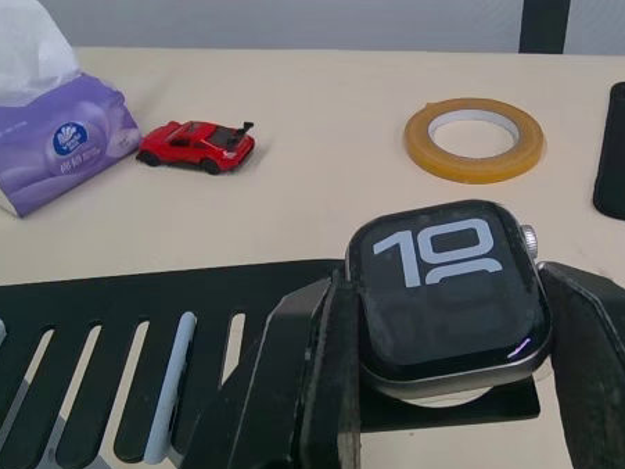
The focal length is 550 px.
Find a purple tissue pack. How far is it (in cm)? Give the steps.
Pixel: (20, 156)
Opposite edges: (30, 103), (59, 194)
Size in pixels = √((59 - 30)² + (194 - 103)²) = 96 px
Actual size ≈ 7.2 cm
Depth = focal length · actual size / size in pixels = 550 · 7.2 / 96 = 41.2 cm
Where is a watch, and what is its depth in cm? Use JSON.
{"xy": [455, 308], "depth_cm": 9.0}
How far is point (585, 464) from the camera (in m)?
0.081
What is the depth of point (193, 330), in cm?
10.9
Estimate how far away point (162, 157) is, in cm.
45.3
